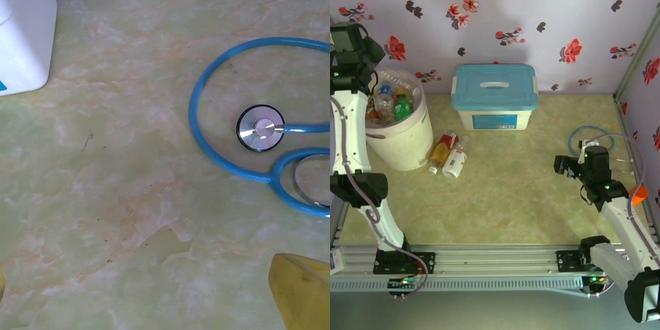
fingertips → the blue stethoscope at (x=266, y=131) = 8.5 inches
